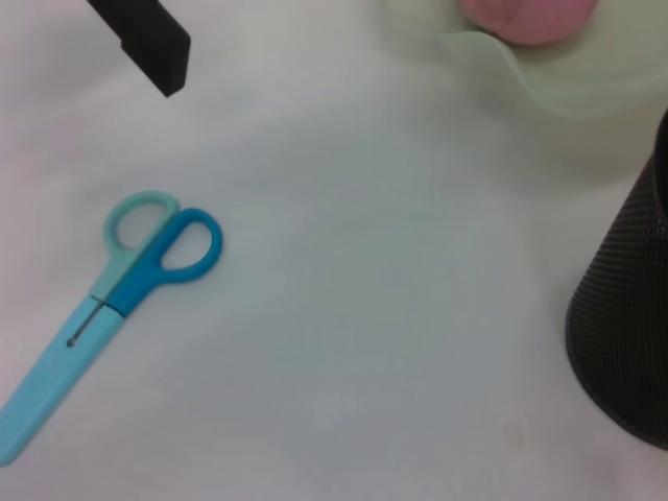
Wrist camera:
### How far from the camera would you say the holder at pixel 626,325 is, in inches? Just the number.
7.1

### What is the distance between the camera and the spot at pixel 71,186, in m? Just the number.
0.288

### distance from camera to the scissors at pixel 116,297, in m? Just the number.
0.251

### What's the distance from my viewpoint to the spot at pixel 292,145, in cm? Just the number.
28.8

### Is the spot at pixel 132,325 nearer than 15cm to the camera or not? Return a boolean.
False

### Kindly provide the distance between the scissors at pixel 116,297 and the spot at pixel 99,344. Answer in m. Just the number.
0.019

